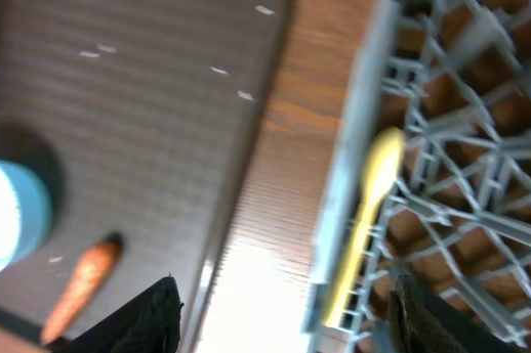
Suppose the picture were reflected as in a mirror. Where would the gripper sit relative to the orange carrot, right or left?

left

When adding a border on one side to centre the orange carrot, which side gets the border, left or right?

left

